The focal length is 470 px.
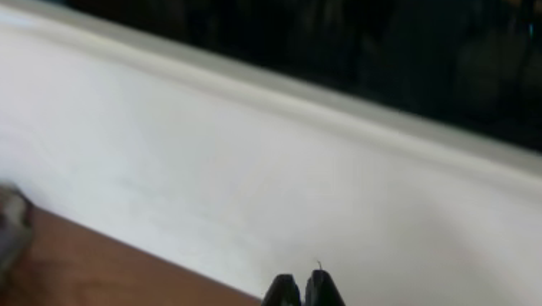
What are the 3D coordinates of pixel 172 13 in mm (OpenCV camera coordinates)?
(-119, -170, 572)

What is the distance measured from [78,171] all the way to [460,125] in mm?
577

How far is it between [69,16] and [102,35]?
0.062 meters

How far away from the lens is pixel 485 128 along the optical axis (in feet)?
1.650

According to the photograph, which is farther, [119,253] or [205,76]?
[119,253]

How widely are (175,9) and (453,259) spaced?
0.458 m

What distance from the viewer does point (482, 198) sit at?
0.505 m

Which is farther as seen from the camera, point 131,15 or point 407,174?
point 131,15

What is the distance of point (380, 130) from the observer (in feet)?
1.695

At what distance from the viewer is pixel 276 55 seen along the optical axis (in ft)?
1.803

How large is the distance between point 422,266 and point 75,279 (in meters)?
0.533

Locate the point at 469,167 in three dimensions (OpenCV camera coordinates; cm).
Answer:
(21.7, 1.6, 49.5)

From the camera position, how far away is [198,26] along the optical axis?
0.568m

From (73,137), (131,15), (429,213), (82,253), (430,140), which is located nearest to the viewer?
(430,140)

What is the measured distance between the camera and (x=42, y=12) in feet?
2.049

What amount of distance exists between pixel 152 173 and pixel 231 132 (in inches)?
6.57

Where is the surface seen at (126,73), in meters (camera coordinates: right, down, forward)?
(-0.183, -0.101, 0.605)

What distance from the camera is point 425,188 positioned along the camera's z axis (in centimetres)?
52.5

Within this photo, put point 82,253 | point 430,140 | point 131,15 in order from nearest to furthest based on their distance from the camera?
point 430,140, point 131,15, point 82,253

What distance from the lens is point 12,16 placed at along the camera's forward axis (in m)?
0.631

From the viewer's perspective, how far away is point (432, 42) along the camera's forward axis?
1.552 ft

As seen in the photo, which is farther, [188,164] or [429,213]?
[188,164]

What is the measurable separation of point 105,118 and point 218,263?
28.2cm
